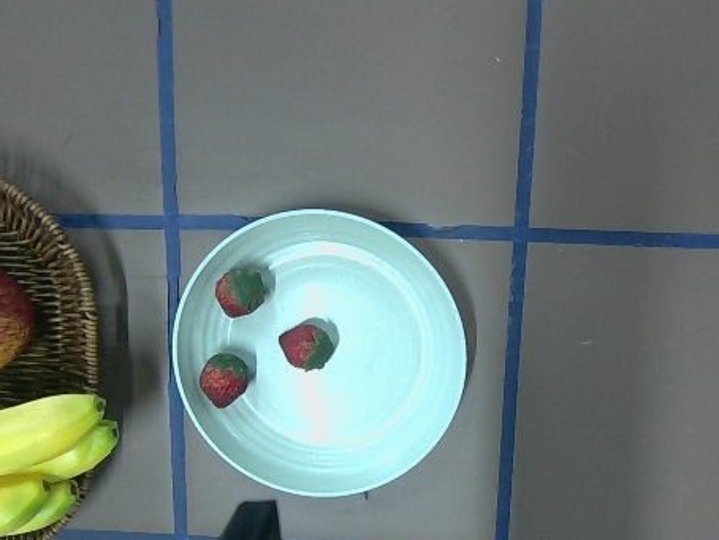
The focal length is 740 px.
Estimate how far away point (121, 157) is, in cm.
49.4
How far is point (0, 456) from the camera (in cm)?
42.8
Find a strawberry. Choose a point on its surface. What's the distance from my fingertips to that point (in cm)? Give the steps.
Where the fingertips would meet: at (501, 513), depth ≈ 15.9 cm
Strawberry: at (225, 374), depth ≈ 48.7 cm
Forward = object depth − fingertip depth = 48.7 − 15.9 = 32.8 cm
Right of the fingertips ≈ -15.8 cm
Down from the fingertips ≈ -1.2 cm
Straight-line distance = √(forward² + right² + down²) = √(32.8² + (-15.8)² + (-1.2)²) = 36.4 cm
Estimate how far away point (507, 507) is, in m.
0.538
